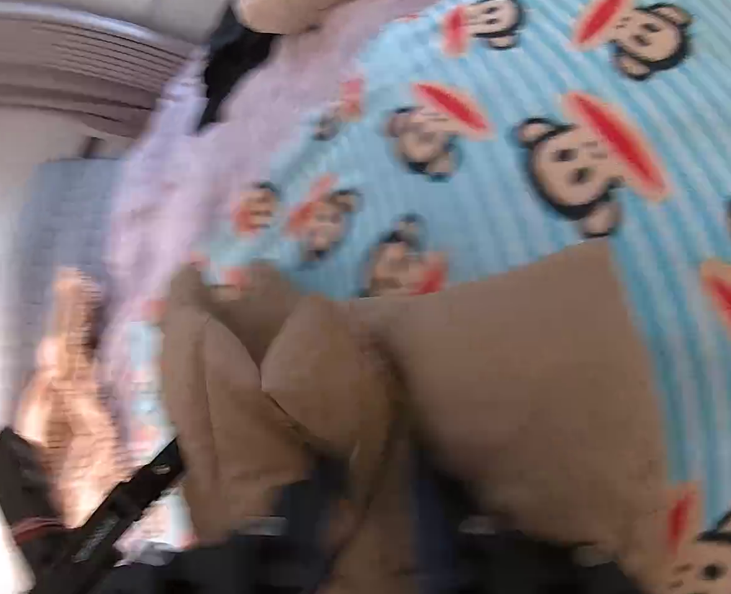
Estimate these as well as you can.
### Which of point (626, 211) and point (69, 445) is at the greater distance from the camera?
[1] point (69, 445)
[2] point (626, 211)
1

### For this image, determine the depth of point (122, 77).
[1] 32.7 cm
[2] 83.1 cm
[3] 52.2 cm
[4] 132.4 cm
4

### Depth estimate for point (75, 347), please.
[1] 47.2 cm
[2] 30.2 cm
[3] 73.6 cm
3

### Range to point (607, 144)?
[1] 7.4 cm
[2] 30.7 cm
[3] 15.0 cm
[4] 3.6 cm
3

